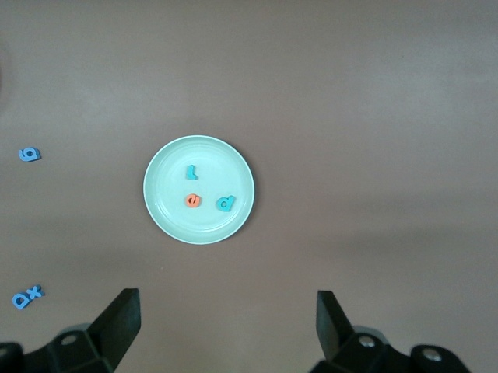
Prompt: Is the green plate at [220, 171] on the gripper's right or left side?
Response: Easy: left.

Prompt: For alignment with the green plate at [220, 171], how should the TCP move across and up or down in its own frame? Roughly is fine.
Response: Go 2 in to the left and 2 in up.

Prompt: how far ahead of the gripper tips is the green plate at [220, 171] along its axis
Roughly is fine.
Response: Roughly 16 in.

